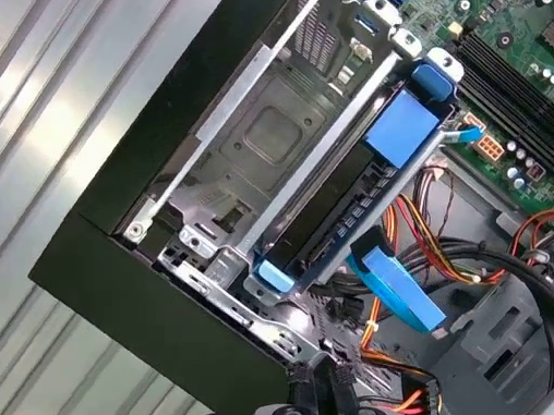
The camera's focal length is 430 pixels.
The spot at (476, 195) — depth? (Unit: centimetres) No need to be exact. Leave out the unit. Answer: 34
The spot at (53, 56) — depth? (Unit: centimetres) No need to be exact. Leave out the unit. Answer: 34
The spot at (79, 72) — depth? (Unit: centimetres) No need to be exact. Leave out the unit. Answer: 35
The spot at (384, 389) — depth? (Unit: centimetres) No need to be exact. Leave out the unit. Answer: 19
The spot at (33, 178) — depth? (Unit: centimetres) No need to be exact. Leave out the unit. Answer: 36
The spot at (497, 307) — depth? (Unit: centimetres) No need to be exact. Leave out the unit. Answer: 30
The spot at (512, 221) — depth? (Unit: centimetres) No need to be exact. Leave out the unit. Answer: 34
Length of the straight line joining the spot at (53, 56) and the spot at (512, 221)? (Unit: centimetres) No need to be exact. Leave out the unit. Answer: 38
